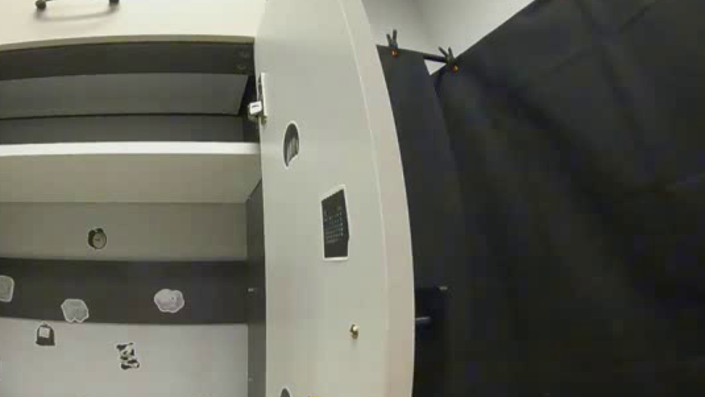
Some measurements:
> In the actual world, the point at 186,383 is how far from the point at 469,42 in inches?
About 24.8 inches.
> I need to know: is the point at 108,310 over 5.4 inches from the camera?
yes
> Measure the point at 531,240 to the point at 137,226, straight line. (Unit: inches)
It's about 11.8 inches.
> Range to the point at 137,226 in inches?
Somewhere near 8.6 inches.
> Tell me the distance from the viewpoint to the point at 465,194. (Unit: inches)
The point at 465,194 sits about 15.6 inches away.
> Range to the point at 186,383 in inches?
Depth: 8.1 inches.
